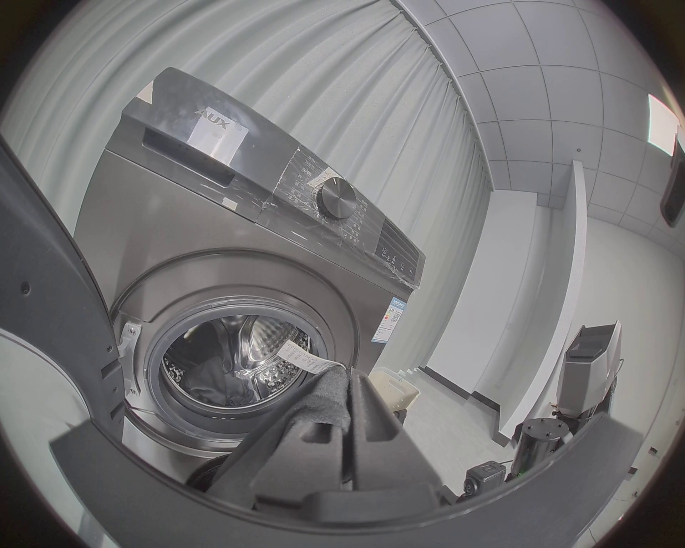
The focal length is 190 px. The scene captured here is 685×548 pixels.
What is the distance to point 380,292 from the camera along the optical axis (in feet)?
1.18

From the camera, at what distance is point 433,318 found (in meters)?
1.86

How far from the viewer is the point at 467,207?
1747 mm

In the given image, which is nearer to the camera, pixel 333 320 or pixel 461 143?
pixel 333 320

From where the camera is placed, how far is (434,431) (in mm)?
962

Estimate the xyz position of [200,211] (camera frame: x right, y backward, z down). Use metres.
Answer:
(-0.154, -0.166, -0.068)

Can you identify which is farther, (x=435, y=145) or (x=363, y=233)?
(x=435, y=145)

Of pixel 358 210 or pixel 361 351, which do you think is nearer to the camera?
pixel 358 210

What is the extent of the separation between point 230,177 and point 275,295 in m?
0.16

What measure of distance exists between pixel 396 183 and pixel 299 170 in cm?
101.8

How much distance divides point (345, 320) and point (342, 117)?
95.2 cm

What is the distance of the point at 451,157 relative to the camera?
4.443ft

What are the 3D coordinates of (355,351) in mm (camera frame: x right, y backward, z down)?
(30, -377, 165)

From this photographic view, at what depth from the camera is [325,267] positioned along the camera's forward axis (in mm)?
274

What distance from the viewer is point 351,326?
0.35 metres

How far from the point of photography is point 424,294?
5.205ft

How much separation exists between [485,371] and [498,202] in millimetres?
2392

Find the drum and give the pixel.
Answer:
(270, 343)
